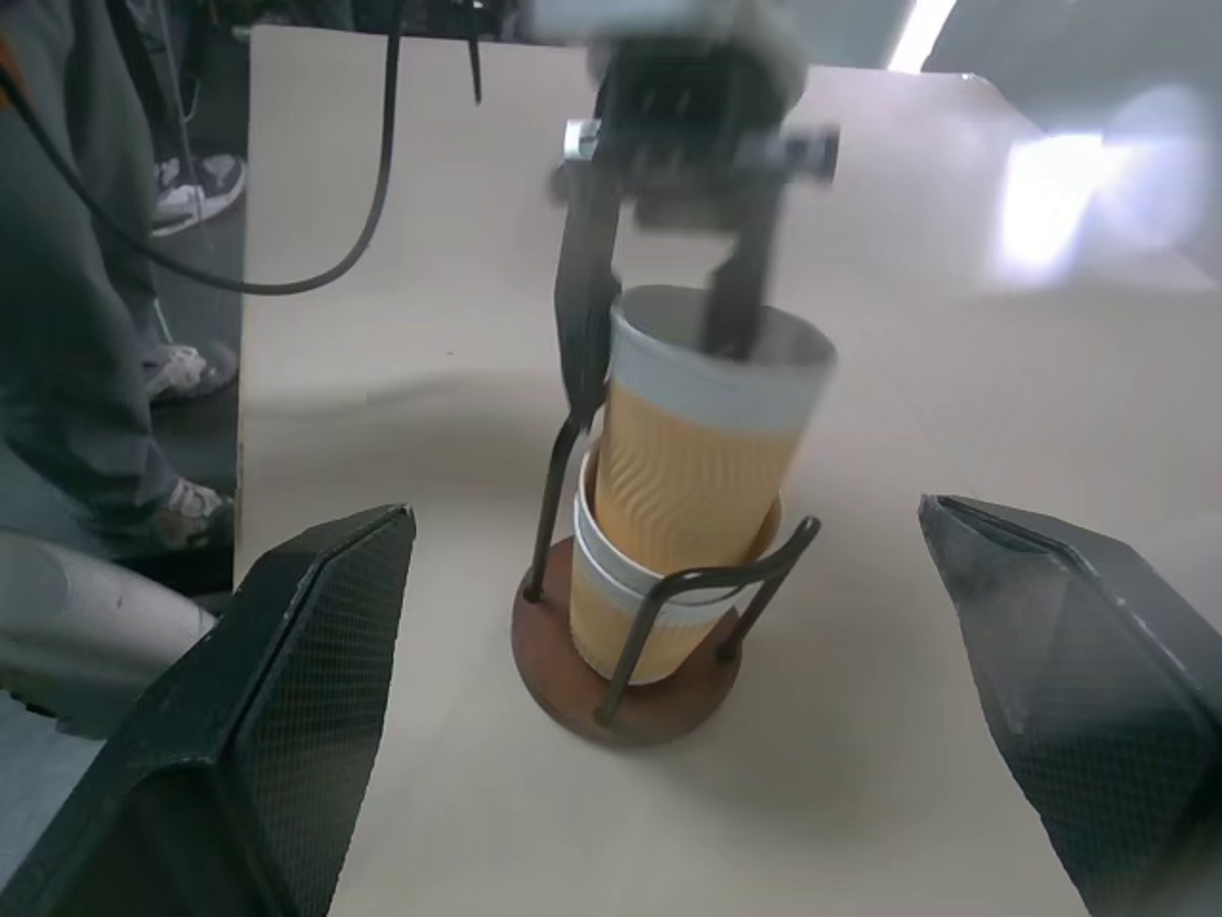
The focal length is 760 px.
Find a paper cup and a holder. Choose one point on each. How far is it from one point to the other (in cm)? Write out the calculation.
Paper cup: pixel (701, 430), depth ≈ 21.0 cm
Holder: pixel (604, 711), depth ≈ 29.8 cm
Gap across the image ≈ 11.1 cm
Depth gap = 29.8 - 21.0 = 8.8 cm
Straight-line distance = √(gap across the image² + depth gap²) = √(11.1² + 8.8²) = 14.2 cm
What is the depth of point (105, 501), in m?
0.930
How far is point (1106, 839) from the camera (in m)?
0.068
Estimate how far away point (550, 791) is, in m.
0.292
